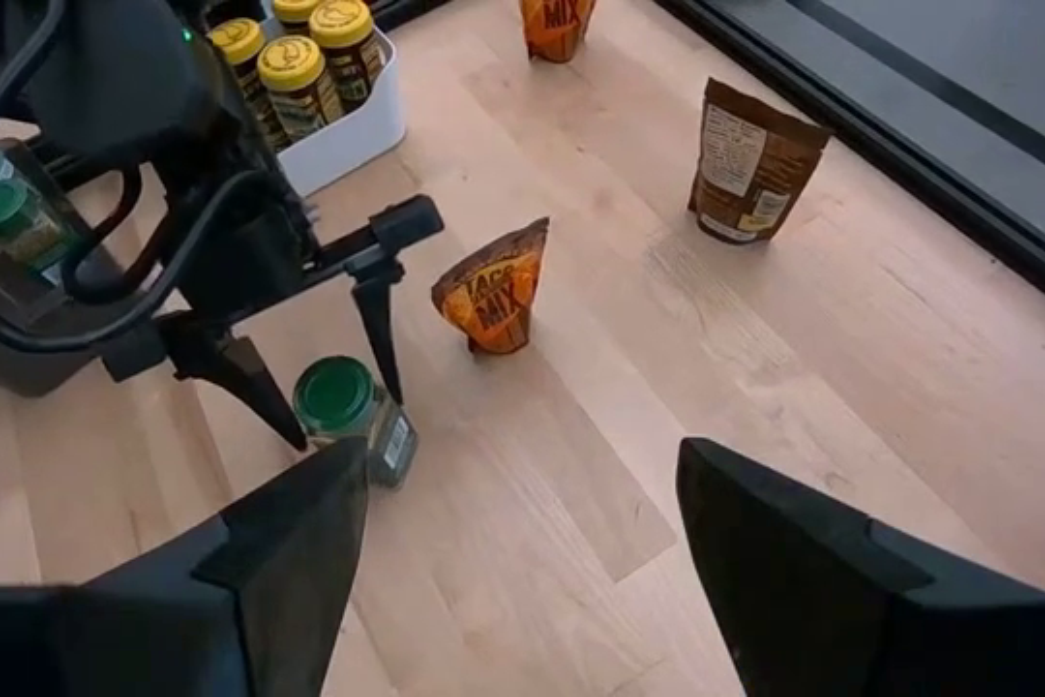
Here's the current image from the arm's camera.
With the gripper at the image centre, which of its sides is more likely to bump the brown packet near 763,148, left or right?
right
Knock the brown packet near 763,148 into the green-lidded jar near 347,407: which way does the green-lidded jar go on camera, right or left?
left
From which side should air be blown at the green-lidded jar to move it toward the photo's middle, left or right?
left
